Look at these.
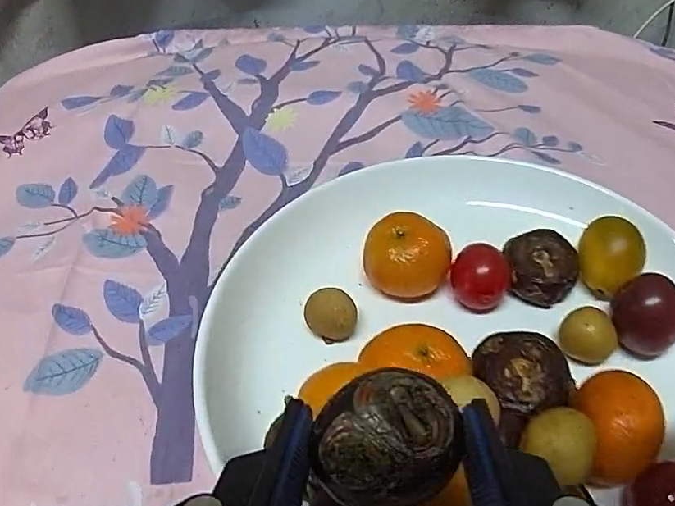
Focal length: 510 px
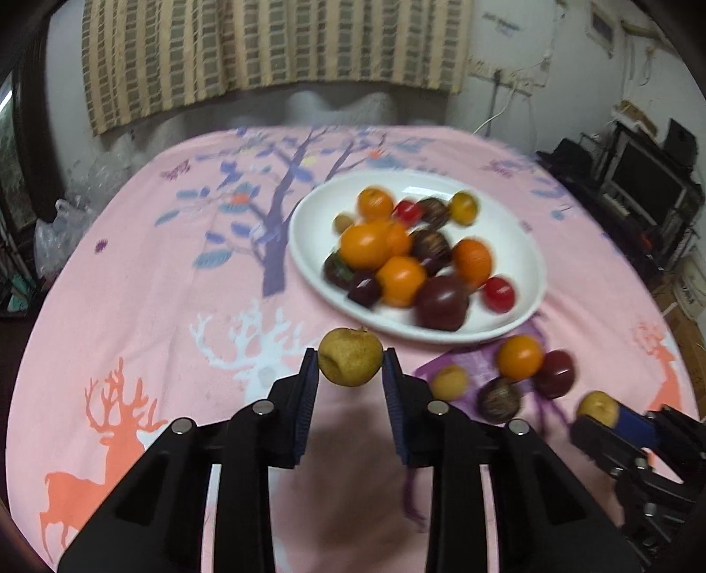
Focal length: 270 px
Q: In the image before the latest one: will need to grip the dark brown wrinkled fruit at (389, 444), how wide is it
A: Approx. 1.4in.
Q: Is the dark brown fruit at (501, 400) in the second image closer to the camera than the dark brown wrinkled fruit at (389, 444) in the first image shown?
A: No.
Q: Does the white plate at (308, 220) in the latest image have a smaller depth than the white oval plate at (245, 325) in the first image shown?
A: No.
